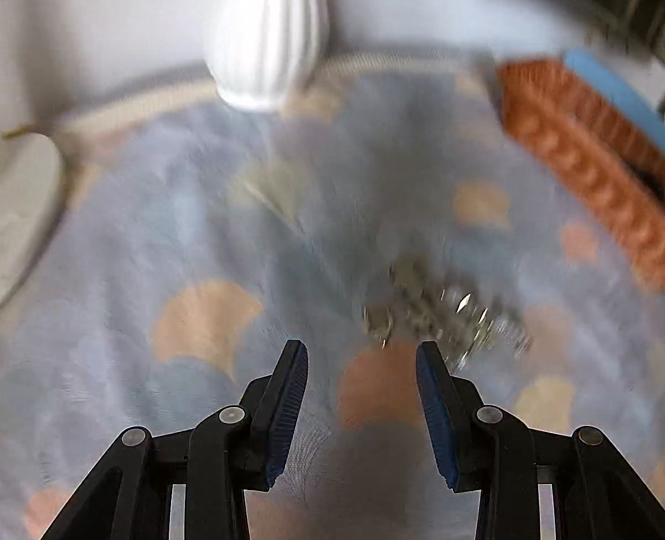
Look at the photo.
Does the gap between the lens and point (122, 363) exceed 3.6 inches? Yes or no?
yes
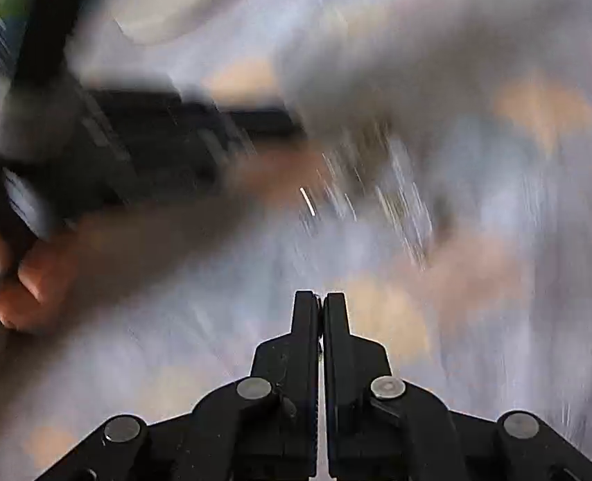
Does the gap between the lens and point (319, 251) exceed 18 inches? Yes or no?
no
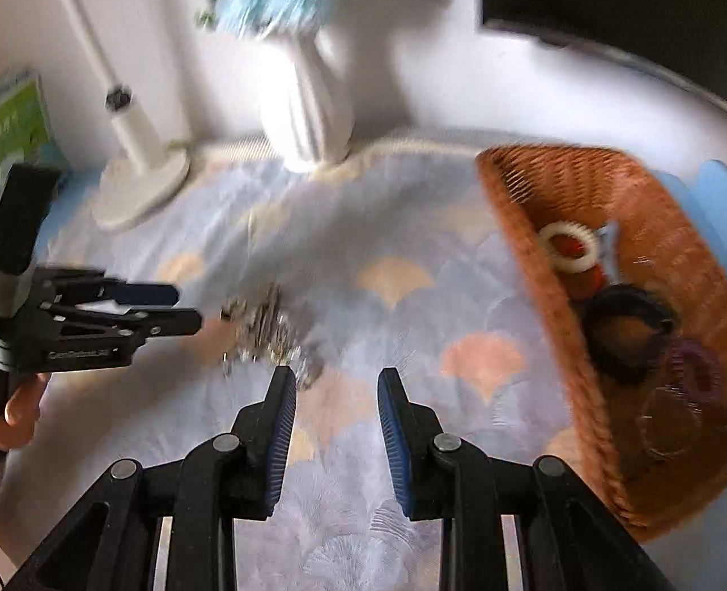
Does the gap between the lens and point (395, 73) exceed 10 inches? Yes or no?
yes
